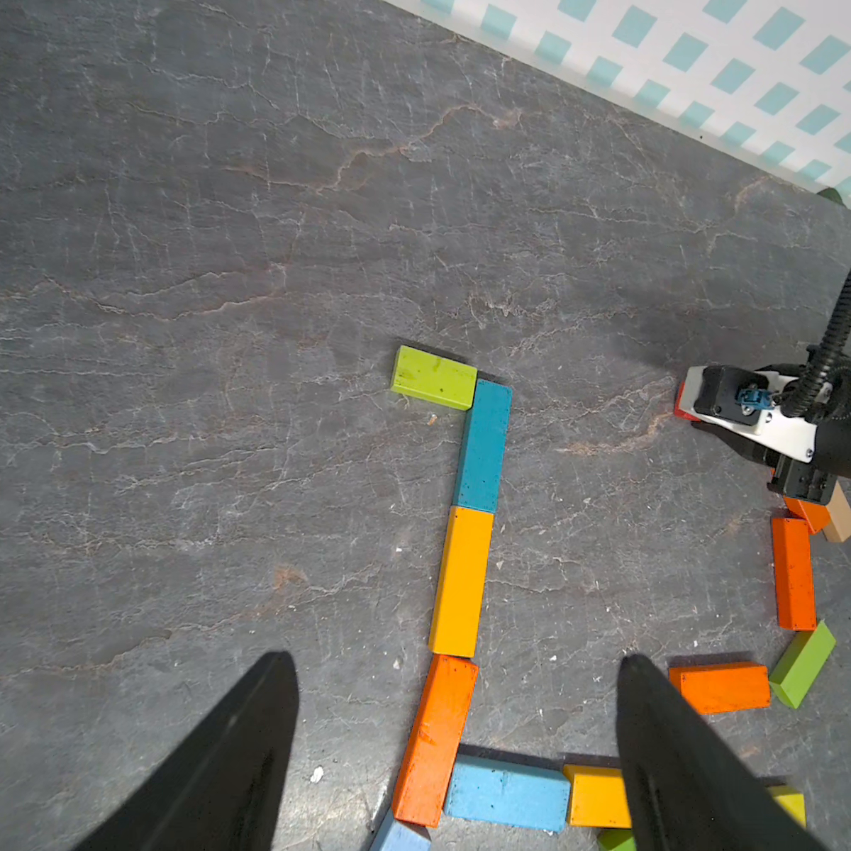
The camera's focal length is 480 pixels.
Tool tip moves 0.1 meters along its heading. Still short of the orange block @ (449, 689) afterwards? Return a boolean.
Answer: True
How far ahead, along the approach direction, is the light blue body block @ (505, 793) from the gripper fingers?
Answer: About 0.108 meters along the axis.
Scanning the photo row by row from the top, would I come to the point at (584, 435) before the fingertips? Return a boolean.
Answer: True.
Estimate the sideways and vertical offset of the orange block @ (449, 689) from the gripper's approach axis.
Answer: It's 0.002 meters left and 0.200 meters down in the gripper's frame.
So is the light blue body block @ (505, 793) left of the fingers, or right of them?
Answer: Looks like right.
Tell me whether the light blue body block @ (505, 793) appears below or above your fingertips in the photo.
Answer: The light blue body block @ (505, 793) appears below the fingertips in the photo.
